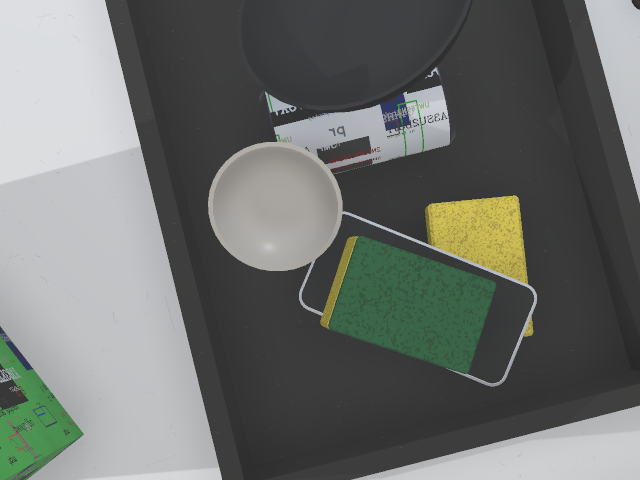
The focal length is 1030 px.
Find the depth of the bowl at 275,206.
Roughly 677 mm
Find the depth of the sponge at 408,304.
Roughly 639 mm
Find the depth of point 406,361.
Roughly 721 mm
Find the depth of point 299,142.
Roughly 665 mm
